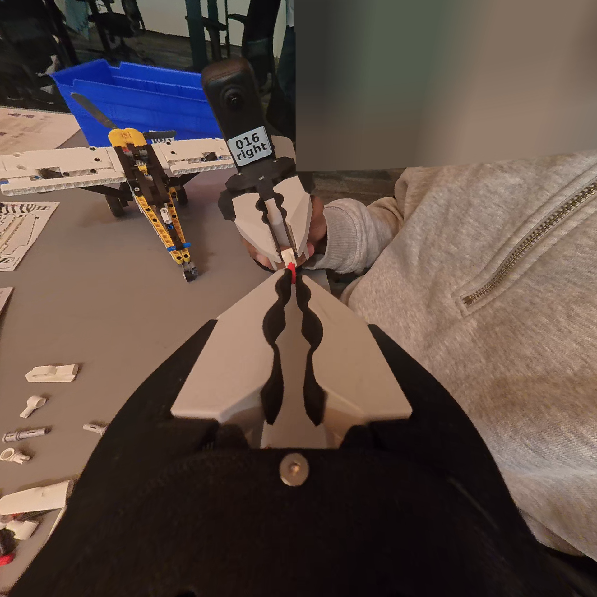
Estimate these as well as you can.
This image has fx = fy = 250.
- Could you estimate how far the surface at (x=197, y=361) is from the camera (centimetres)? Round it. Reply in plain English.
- Approximately 8 cm.
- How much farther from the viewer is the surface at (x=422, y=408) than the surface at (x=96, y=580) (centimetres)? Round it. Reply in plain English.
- It's 3 cm farther away.
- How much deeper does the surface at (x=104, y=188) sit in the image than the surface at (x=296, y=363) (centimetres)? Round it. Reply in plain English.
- That's about 4 cm.
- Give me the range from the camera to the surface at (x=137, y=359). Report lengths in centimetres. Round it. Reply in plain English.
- 24 cm.
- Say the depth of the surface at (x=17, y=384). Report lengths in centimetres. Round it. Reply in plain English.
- The depth is 21 cm.
